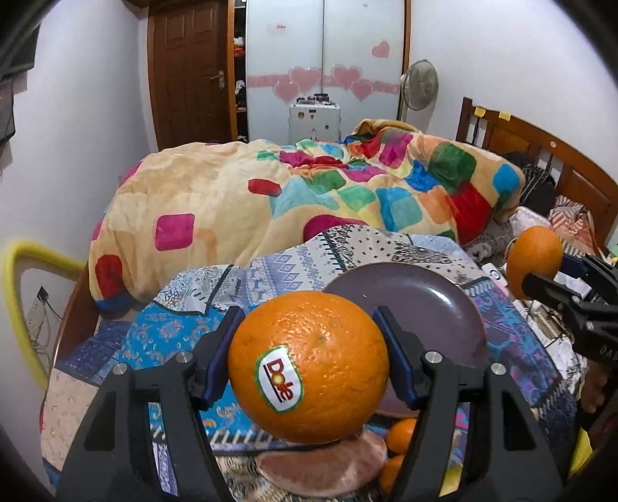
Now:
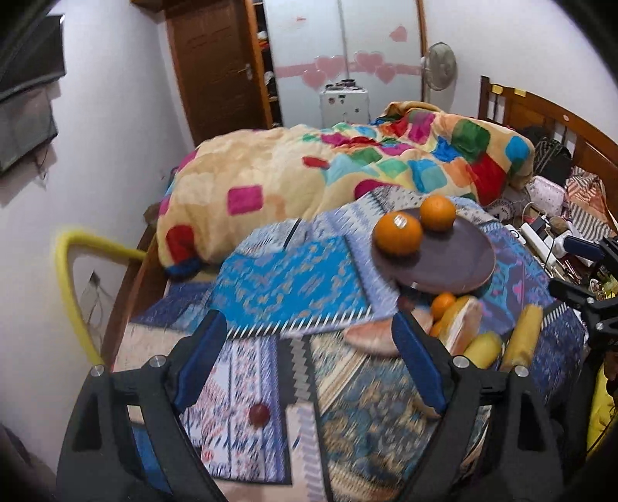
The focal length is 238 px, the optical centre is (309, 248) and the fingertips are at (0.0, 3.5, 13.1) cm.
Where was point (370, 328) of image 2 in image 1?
[294, 461]
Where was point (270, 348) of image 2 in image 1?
[168, 462]
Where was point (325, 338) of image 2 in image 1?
[234, 461]
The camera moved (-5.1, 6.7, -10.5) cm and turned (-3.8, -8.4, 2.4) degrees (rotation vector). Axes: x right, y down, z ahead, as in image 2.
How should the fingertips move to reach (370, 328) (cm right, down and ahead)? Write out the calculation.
Match in image 1: (294, 461)
Lens distortion: too large to triangulate
Depth by eye ≈ 23.4 cm
Right of the camera ≈ 6.4 cm
Down from the camera ≈ 8.4 cm
From the fingertips = (right, down, depth) - fingertips = (6.4, 8.4, 23.4) - (0.0, 3.5, 13.1) = (6.4, 4.9, 10.3) cm
Between the fingers? no
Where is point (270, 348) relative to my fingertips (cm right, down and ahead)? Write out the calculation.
Match in image 1: (168, 462)
Lens distortion: too large to triangulate
Depth by eye ≈ 24.8 cm
Right of the camera ≈ -4.4 cm
Down from the camera ≈ 11.2 cm
From the fingertips = (right, down, depth) - fingertips = (-4.4, 11.2, 24.8) - (0.0, 3.5, 13.1) = (-4.4, 7.7, 11.7) cm
Between the fingers? no
